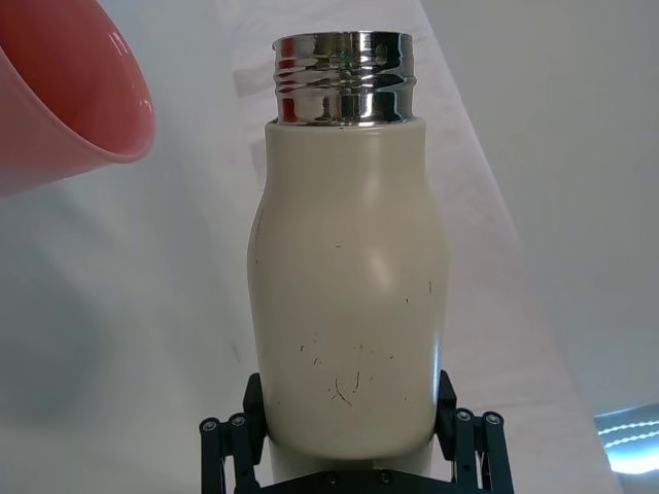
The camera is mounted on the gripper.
From the viewpoint of this shot, is the spot at pixel (x=123, y=216) under 0.2 m away?

no

Tell me the distance from the viewpoint to the spot at pixel (x=600, y=243).

0.602 m

What's the camera's distance to the spot at pixel (x=491, y=248)?

0.519 m

Looking at this photo, what's the depth of the spot at pixel (x=594, y=412)?

0.628 m

